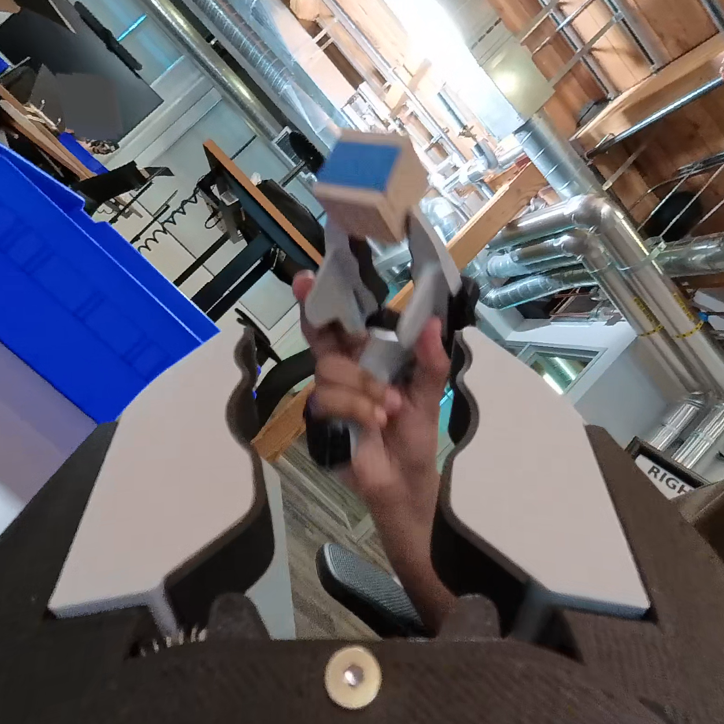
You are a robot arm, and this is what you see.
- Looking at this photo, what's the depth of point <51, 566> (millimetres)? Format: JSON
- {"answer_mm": 65}
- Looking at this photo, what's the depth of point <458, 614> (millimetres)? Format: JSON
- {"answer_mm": 60}
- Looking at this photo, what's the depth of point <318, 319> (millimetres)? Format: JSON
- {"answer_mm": 281}
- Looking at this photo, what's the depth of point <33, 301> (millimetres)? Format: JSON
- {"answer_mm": 341}
